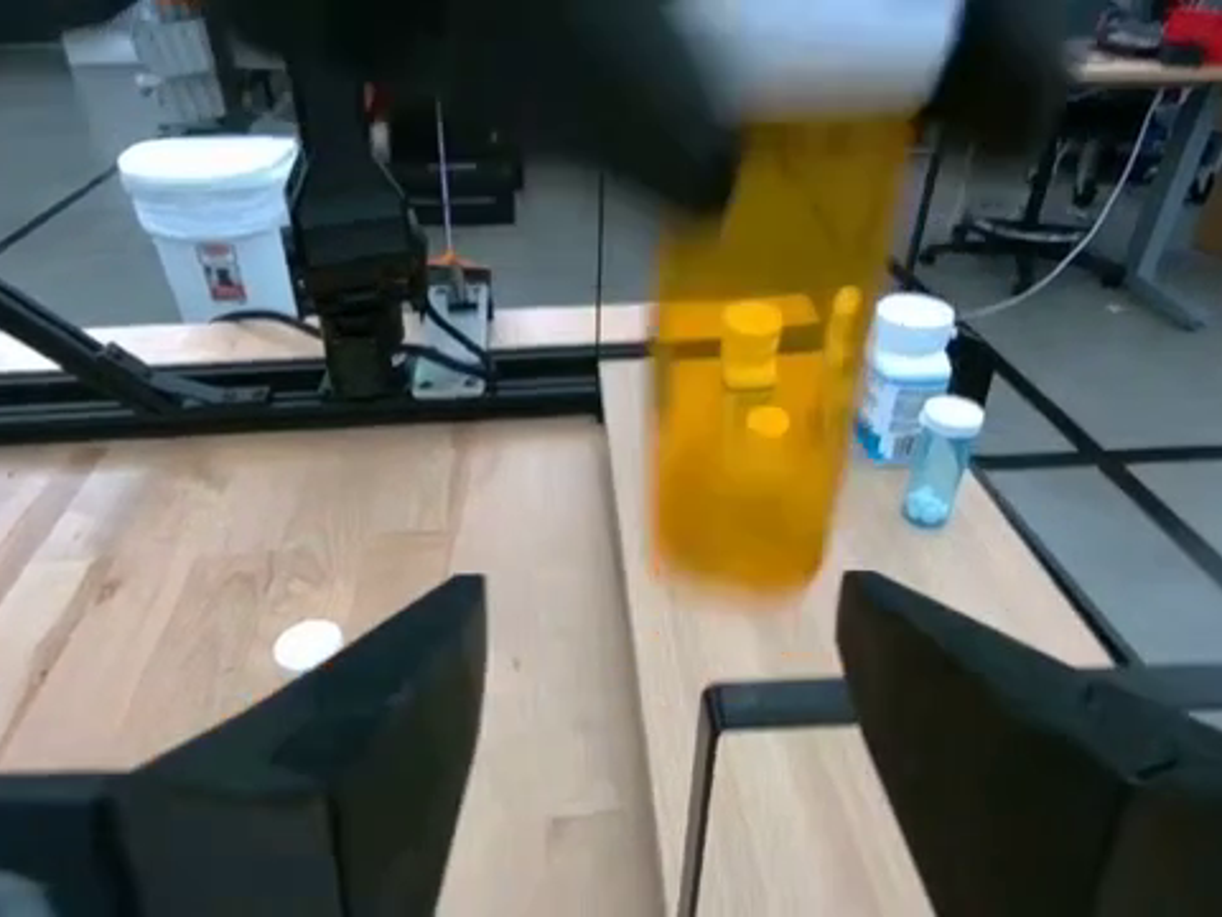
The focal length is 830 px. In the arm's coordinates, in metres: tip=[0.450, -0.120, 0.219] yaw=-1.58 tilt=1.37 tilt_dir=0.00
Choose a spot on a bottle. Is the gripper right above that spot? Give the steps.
Bottle: at (767, 357)
Where the gripper would land: (661, 602)
Offset right in the picture ≈ 0.009 m
Offset up in the picture ≈ -0.006 m, ignoring height (the point only appears above the landing spot because of the viewpoint)
Picture right, in the arm's axes = (cos(yaw), sin(yaw)) = (cos(-1.58), sin(-1.58)) = (-0.009, -1.000)
Picture up, in the arm's axes = (-sin(yaw), cos(yaw)) = (1.000, -0.009)
Move = offset right × picture right + offset up × picture up = 0.009 × (-0.009, -1.000) + (-0.006) × (1.000, -0.009) = (-0.006, -0.009) m
Target = tip + move = (0.450, -0.120) + (-0.006, -0.009) = (0.444, -0.129) m
Distance to move = √((-0.006)² + (-0.009)²) = 0.011 m
Lined up (within 0.02 m)? 0.011 < 0.02, so yes
